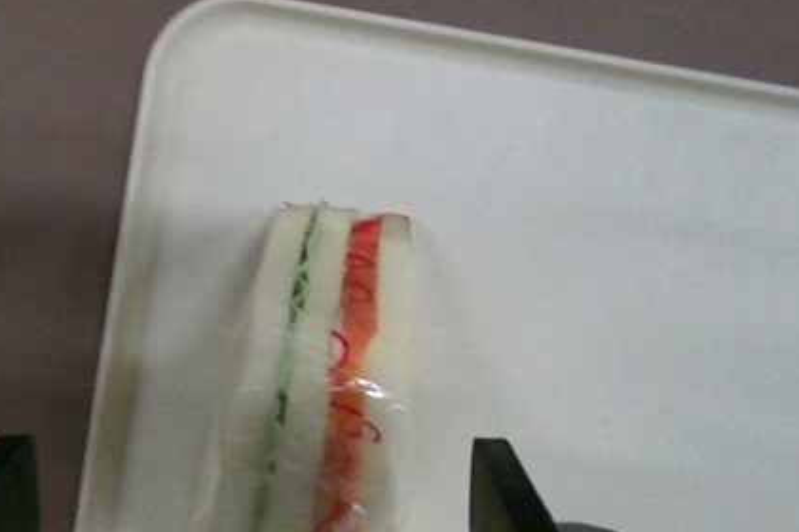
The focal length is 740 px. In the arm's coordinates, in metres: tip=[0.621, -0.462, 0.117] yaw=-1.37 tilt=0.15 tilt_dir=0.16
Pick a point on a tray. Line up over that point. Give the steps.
Tray: pixel (670, 263)
Spot straight below the gripper: (270, 392)
Gap right in the image ≈ 0.147 m
Gap up in the image ≈ 0.029 m
Image right, in the arm's axes = (cos(yaw), sin(yaw)) = (cos(-1.37), sin(-1.37)) = (0.199, -0.980)
Image up, in the arm's axes = (-sin(yaw), cos(yaw)) = (0.980, 0.199)
Move = gap right * image right + gap up * image up = 0.147 * (0.199, -0.980) + 0.029 * (0.980, 0.199) = (0.058, -0.138) m
Target = tip + move = (0.621, -0.462) + (0.058, -0.138) = (0.679, -0.600) m
Length of the move = sqrt(0.058^2 + (-0.138)^2) = 0.150 m
Lined up to begin with (within 0.02 m)? 0.150 >= 0.02, so no
